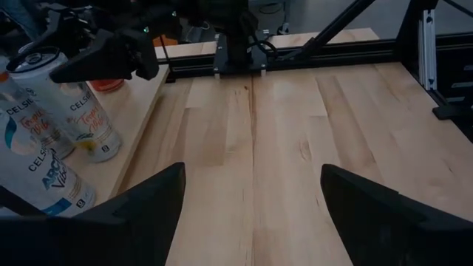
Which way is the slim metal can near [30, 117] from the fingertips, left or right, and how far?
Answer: 286 millimetres to the left.
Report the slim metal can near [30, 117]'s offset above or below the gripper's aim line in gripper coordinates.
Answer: 29 millimetres down.
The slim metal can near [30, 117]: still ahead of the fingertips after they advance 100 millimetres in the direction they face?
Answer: Yes.
